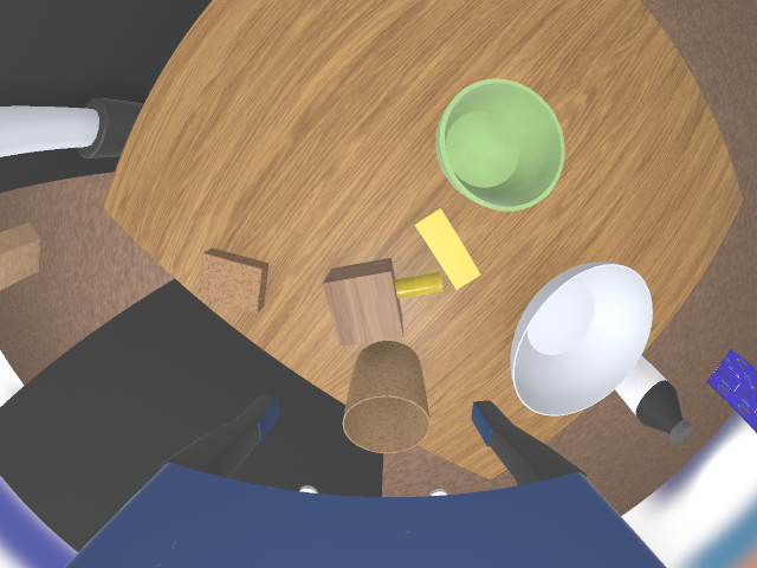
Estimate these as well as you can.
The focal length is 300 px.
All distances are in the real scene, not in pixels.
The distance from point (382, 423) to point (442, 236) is 8.8 inches.
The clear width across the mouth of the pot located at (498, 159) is 4.1 inches.
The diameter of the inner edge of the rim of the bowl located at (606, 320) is 7.5 inches.
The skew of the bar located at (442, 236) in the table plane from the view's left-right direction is 55 deg.
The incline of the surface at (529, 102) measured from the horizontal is 87 deg.
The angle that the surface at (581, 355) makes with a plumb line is 44 deg.
